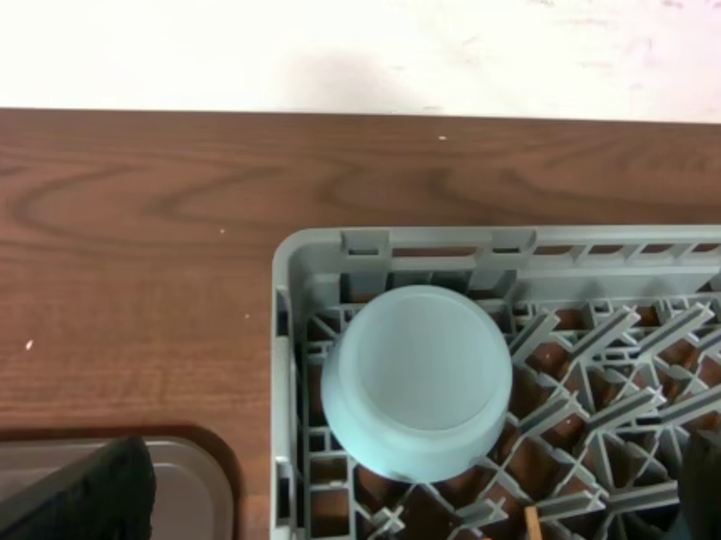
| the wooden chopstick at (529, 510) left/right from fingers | Right 7.8 cm. |
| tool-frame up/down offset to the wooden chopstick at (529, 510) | Down 20.2 cm. |
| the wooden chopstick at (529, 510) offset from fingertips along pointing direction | 17.9 cm. |
